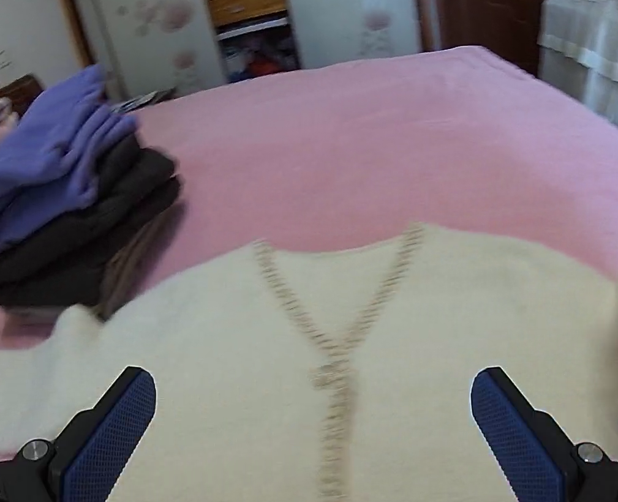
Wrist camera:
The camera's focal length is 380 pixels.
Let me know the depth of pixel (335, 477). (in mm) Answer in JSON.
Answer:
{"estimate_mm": 226}
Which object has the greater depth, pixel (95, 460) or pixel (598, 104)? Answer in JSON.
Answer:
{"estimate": "pixel (598, 104)"}
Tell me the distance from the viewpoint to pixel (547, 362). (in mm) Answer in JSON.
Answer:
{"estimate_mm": 251}
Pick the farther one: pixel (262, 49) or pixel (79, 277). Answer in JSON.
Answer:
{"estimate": "pixel (262, 49)"}
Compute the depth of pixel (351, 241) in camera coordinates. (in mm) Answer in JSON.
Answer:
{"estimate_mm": 440}
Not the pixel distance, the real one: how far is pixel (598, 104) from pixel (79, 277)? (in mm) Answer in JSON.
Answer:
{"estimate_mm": 1608}
